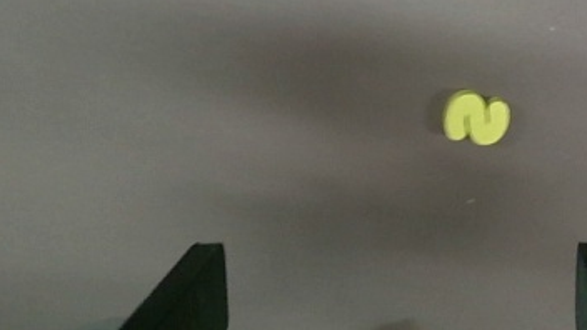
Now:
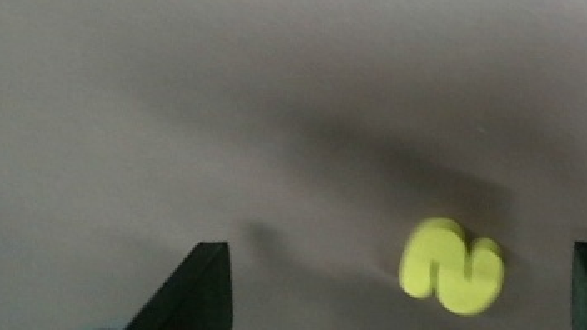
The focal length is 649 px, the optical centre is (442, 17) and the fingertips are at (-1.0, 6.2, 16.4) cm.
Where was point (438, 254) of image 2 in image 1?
[468, 110]
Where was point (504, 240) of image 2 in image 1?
[508, 98]
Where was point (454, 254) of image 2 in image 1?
[478, 108]
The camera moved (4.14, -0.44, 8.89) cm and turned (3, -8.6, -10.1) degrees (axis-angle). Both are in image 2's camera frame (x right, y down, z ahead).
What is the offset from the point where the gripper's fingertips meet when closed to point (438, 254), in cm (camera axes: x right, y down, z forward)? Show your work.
In image 1: (468, 110)
Lens distortion: small
With the camera's turn undone = (468, 110) rotated by (-3, 8.6, 10.1) degrees = (547, 159)
Disparity in x = 547 - 438 = 109 px
Pixels from centre = 547 - 442 = 105 px
Depth = (focal length · move right - pixels from centre · move ahead) / disparity = (649 · 4.14 - 105 · 8.89) / 109 = (2686.86 - 933.45) / 109 = 1753.41 / 109 = 16.1 cm
Right of the camera = (x - centre x) · depth / focal length = (438 - 442) · 16.1 / 649 = -0.1 cm
Down from the camera = (y - centre y) · depth / focal length = (254 - 17) · 16.1 / 649 = 5.9 cm
From the fingertips = (right, down, depth) - fingertips = (-0.1, 5.9, 16.1) - (-1.0, 6.2, 16.4) = (0.9, -0.3, -0.3) cm
Between the fingers? yes
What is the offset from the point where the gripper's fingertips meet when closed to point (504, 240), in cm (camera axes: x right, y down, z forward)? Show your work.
In image 1: (508, 98)
Lens distortion: small
With the camera's turn undone = (508, 98) rotated by (-3, 8.6, 10.1) degrees = (590, 155)
Disparity in x = 590 - 504 = 86 px
Pixels from centre = 590 - 442 = 148 px
Depth = (focal length · move right - pixels from centre · move ahead) / disparity = (649 · 4.14 - 148 · 8.89) / 86 = (2686.86 - 1315.72) / 86 = 1371.14 / 86 = 15.9 cm
Right of the camera = (x - centre x) · depth / focal length = (504 - 442) · 15.9 / 649 = 1.5 cm
Down from the camera = (y - centre y) · depth / focal length = (240 - 17) · 15.9 / 649 = 5.5 cm
From the fingertips = (right, down, depth) - fingertips = (1.5, 5.5, 15.9) - (-1.0, 6.2, 16.4) = (2.5, -0.7, -0.5) cm
Between the fingers? maybe
